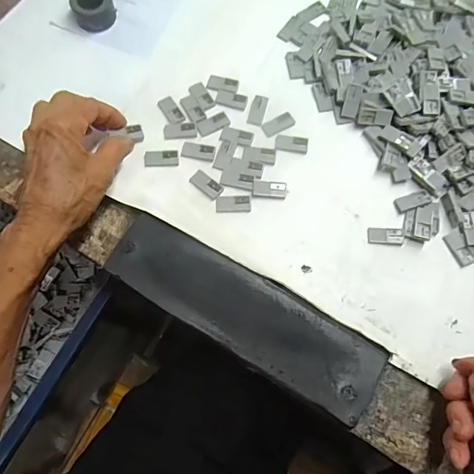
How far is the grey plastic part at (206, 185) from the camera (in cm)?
32.7
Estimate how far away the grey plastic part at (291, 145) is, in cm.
34.5
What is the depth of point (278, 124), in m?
0.349
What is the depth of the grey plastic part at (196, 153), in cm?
33.9
